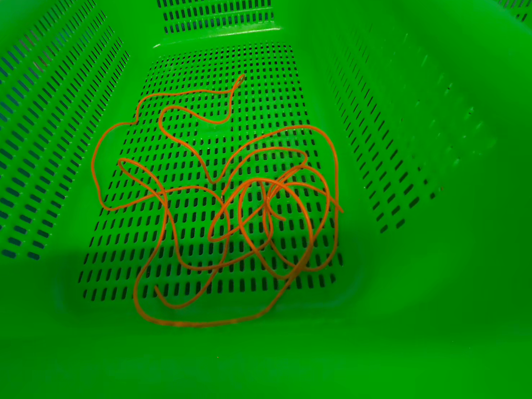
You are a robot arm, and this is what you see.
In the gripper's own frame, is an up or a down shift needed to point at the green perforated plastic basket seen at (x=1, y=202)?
up
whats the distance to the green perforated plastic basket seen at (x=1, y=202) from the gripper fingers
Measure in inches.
6.1
